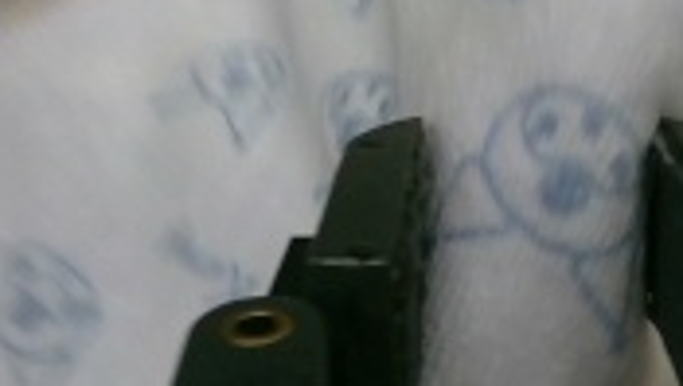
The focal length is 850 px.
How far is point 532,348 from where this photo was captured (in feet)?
0.301

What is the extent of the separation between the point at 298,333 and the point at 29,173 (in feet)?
0.486

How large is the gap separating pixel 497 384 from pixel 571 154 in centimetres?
2.6

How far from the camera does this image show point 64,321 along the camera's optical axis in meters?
0.192

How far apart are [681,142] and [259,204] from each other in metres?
0.110

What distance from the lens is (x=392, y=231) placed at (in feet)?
0.262

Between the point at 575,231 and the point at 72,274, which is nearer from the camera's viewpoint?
the point at 575,231

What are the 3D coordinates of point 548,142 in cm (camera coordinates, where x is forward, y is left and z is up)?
(9.4, -2.3, 0.6)

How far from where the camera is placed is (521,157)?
0.094m

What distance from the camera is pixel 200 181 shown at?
0.192m

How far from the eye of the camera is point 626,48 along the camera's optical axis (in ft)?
0.315

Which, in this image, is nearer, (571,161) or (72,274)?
(571,161)

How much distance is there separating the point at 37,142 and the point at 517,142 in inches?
5.47

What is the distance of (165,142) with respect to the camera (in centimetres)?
19.7

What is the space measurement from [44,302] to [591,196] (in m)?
0.138

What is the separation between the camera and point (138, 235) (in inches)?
7.64

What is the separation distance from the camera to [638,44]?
9.6cm

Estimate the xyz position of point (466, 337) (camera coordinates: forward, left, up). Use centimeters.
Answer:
(9.2, -1.4, -1.6)

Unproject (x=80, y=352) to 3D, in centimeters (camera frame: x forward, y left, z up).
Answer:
(18.9, 5.3, -3.3)

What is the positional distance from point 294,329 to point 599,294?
0.129 feet
